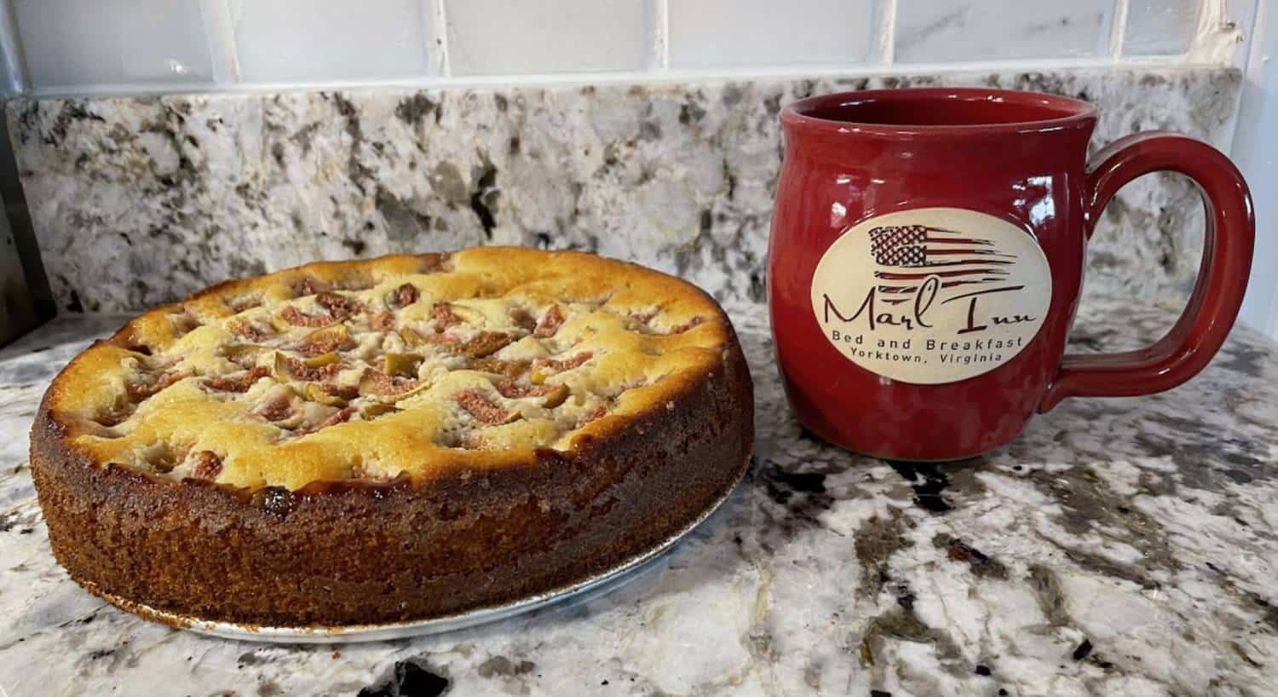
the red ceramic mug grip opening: 0.113 metres
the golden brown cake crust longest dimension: 0.188 metres
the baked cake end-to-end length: 0.209 metres
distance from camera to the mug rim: 0.441 metres
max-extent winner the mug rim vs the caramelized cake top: the caramelized cake top
